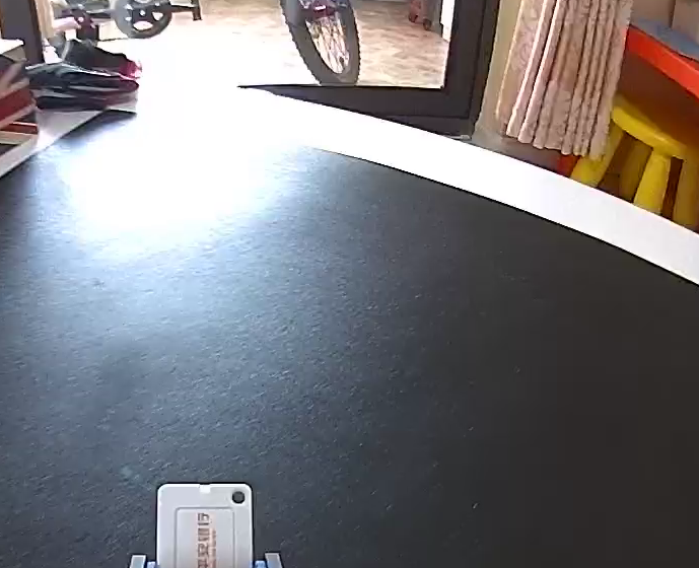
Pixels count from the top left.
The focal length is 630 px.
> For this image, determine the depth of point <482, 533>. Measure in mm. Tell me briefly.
Relative to the camera, point <482, 533> sits at a depth of 257 mm.
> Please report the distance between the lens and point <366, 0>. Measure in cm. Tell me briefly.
The distance between the lens and point <366, 0> is 269 cm.
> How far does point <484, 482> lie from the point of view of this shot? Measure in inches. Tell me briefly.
Seen from the camera, point <484, 482> lies at a depth of 11 in.
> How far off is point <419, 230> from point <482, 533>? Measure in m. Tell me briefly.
Measured in 3D, the distance from point <482, 533> to point <419, 230> is 0.23 m.
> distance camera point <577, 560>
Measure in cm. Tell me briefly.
Along the camera's viewing axis, point <577, 560> is 25 cm out.
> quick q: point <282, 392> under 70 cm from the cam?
Yes
